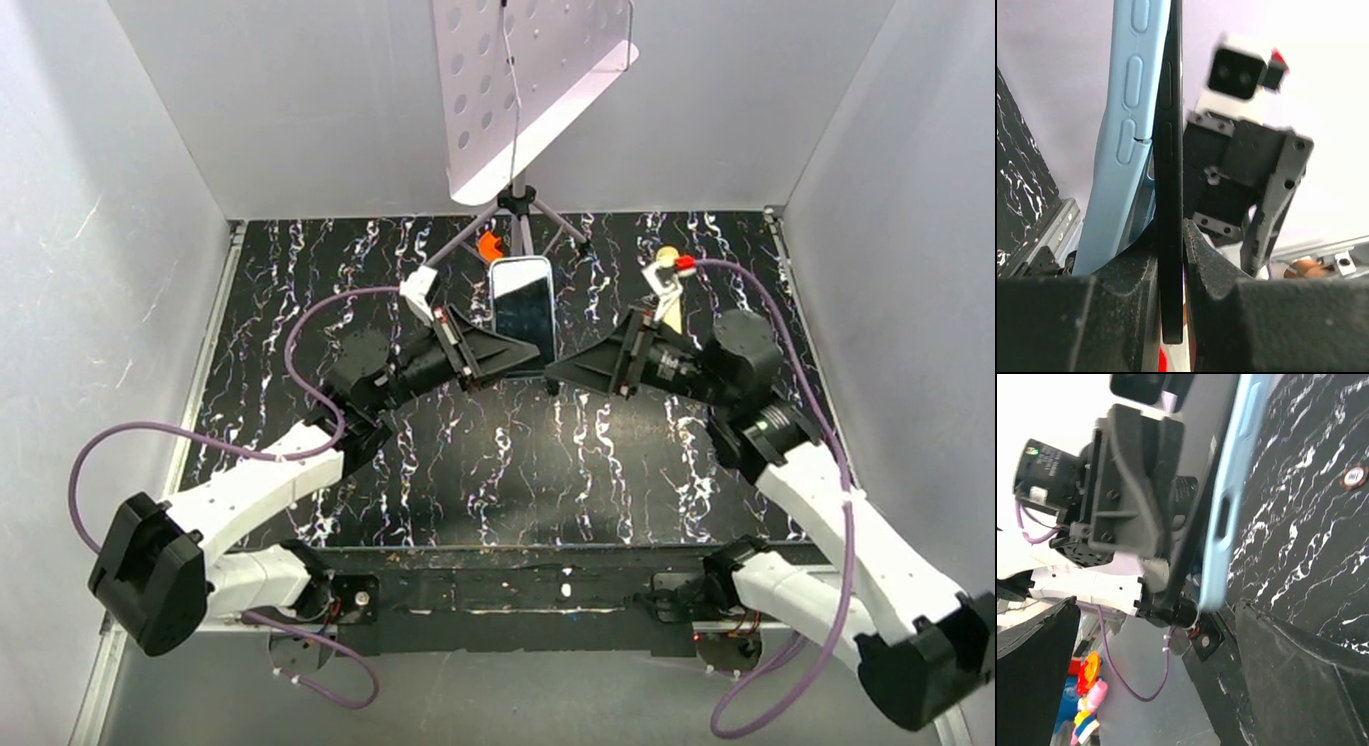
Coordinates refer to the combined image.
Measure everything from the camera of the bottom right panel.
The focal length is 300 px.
Give me the depth of the case seen at <1230, 505>. A rough figure will do.
Answer:
0.13 m
So how far away from us is the point at <1346, 477> in this picture? A rough figure will do.
Answer:
0.47 m
the camera and the point at <1310, 509> less than 0.3 m apart? (Y/N)
Answer:
N
